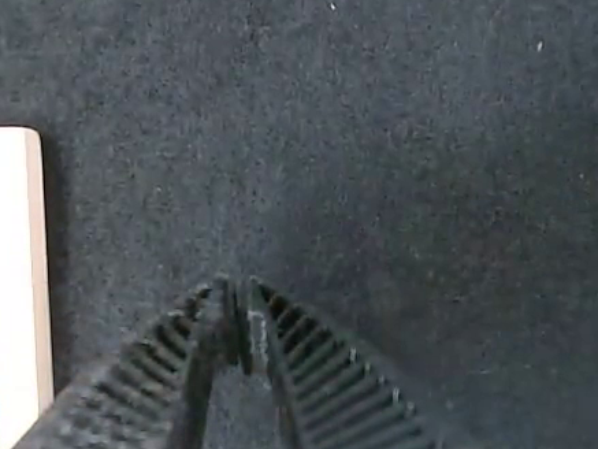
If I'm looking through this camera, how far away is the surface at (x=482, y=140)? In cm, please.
14.5 centimeters

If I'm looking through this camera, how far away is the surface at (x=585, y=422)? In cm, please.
14.8 centimeters

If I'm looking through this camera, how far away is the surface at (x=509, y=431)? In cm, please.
14.8 centimeters

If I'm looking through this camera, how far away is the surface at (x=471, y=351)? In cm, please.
14.7 centimeters

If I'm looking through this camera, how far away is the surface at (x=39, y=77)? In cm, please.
14.3 centimeters

